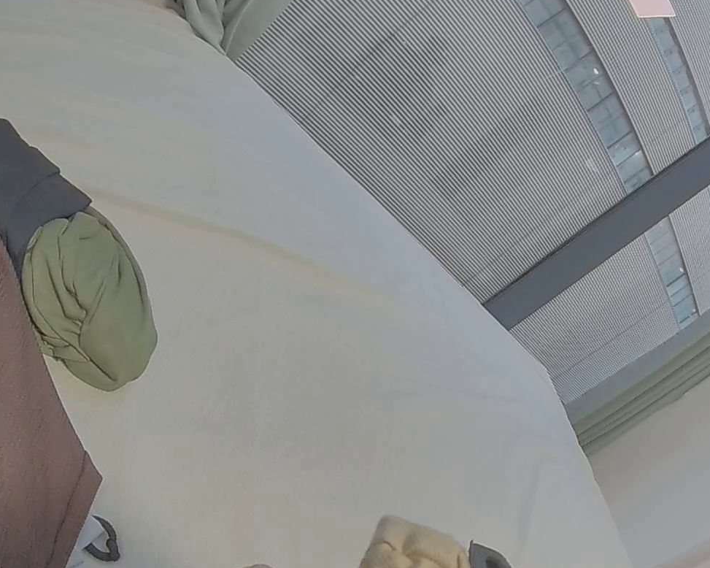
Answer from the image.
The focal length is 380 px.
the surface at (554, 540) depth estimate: 51 cm
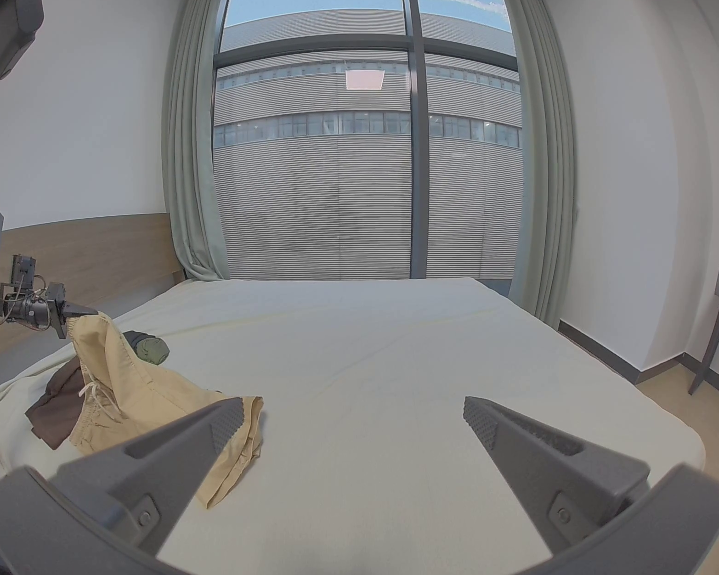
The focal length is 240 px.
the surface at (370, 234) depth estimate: 154 cm
